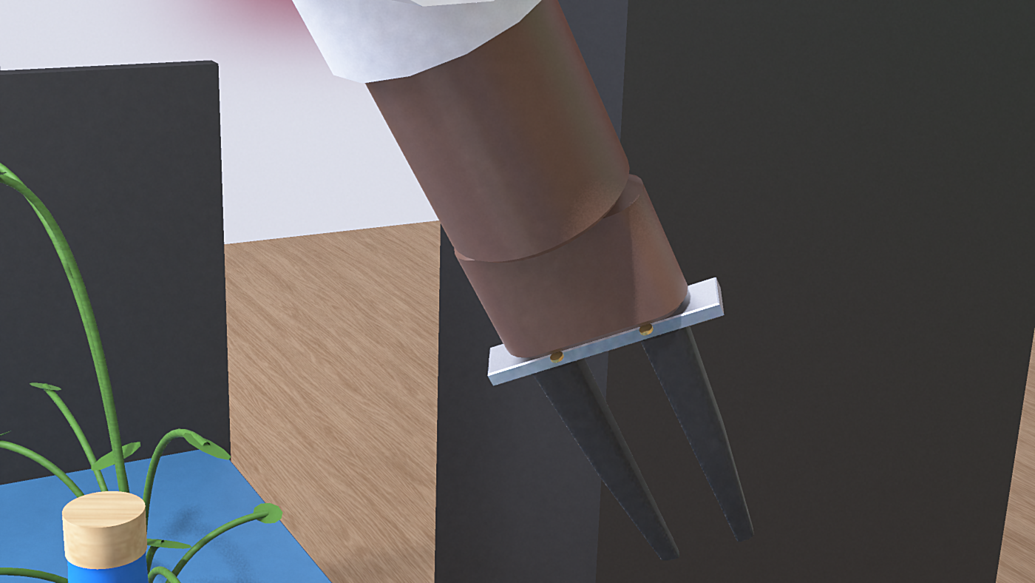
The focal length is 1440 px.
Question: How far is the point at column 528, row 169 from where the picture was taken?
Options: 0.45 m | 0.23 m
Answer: 0.45 m

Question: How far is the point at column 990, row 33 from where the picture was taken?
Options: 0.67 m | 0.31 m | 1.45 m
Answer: 1.45 m

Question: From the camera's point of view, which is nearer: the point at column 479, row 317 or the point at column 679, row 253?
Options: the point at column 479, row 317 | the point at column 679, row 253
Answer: the point at column 679, row 253

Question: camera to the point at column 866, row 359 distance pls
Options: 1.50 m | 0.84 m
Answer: 1.50 m

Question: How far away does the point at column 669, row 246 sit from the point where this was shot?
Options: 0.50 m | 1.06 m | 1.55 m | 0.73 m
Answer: 0.50 m

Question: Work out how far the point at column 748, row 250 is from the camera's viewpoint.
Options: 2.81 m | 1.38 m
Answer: 1.38 m

